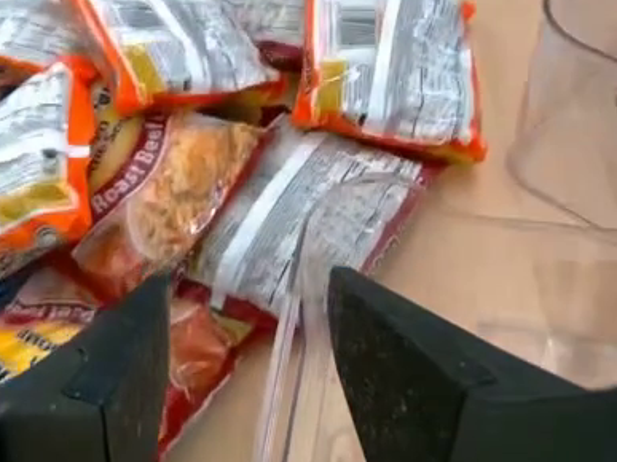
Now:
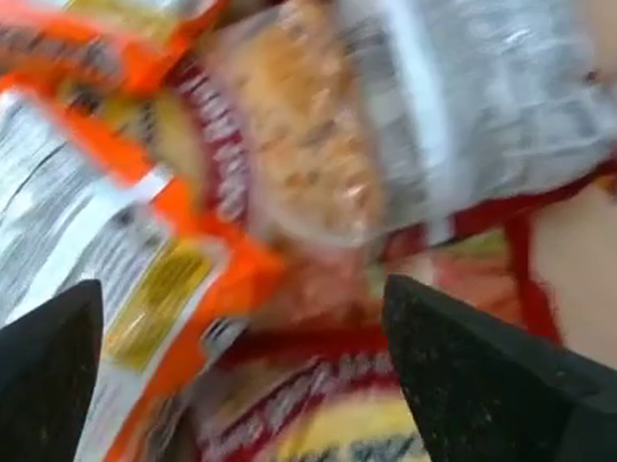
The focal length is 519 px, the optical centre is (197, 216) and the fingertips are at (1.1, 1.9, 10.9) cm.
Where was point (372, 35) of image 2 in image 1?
[266, 173]
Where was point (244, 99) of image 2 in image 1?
[169, 152]
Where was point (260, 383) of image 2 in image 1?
[64, 296]
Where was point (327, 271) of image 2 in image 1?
[126, 258]
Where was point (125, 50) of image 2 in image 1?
[127, 84]
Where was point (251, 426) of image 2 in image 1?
[40, 310]
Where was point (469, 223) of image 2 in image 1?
[232, 307]
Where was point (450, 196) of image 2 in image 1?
[228, 281]
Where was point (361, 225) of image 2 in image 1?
[161, 249]
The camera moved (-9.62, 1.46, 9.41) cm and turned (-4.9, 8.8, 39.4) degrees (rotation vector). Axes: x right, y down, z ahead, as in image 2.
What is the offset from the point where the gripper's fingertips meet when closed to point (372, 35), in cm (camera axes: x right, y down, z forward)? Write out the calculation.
Same point in image 1: (266, 173)
Lens distortion: small
With the camera's turn undone = (266, 173) rotated by (4.9, -8.8, -39.4) degrees = (134, 123)
Parallax in x = 134 - 372 = -238 px
Pixels from centre = 134 - 197 = -63 px
Depth = (focal length · move right - pixels from centre · move ahead) / parallax = (519 · (-9.62) - (-63) · 9.41) / (-238) = (-4992.78 - (-592.83)) / (-238) = -4399.95 / (-238) = 18.5 cm
Right of the camera = (x - centre x) · depth / focal length = (372 - 197) · 18.5 / 519 = 6.2 cm
Down from the camera = (y - centre y) · depth / focal length = (35 - 216) · 18.5 / 519 = -6.5 cm
Offset = (right, down, depth) - fingertips = (6.2, -6.5, 18.5) - (1.1, 1.9, 10.9) = (5.1, -8.4, 7.6) cm
If I closed now, would that point be between the fingertips? no
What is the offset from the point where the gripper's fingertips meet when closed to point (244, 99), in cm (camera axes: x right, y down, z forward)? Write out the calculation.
Same point in image 1: (169, 152)
Lens distortion: small
With the camera's turn undone = (169, 152) rotated by (4.9, -8.8, -39.4) degrees = (42, 168)
Parallax in x = 42 - 244 = -202 px
Pixels from centre = 42 - 197 = -155 px
Depth = (focal length · move right - pixels from centre · move ahead) / parallax = (519 · (-9.62) - (-155) · 9.41) / (-202) = (-4992.78 - (-1458.55)) / (-202) = -3534.23 / (-202) = 17.5 cm
Right of the camera = (x - centre x) · depth / focal length = (244 - 197) · 17.5 / 519 = 1.6 cm
Down from the camera = (y - centre y) · depth / focal length = (99 - 216) · 17.5 / 519 = -3.9 cm
Offset = (right, down, depth) - fingertips = (1.6, -3.9, 17.5) - (1.1, 1.9, 10.9) = (0.5, -5.8, 6.6) cm
If I closed now, would that point be between the fingertips? no
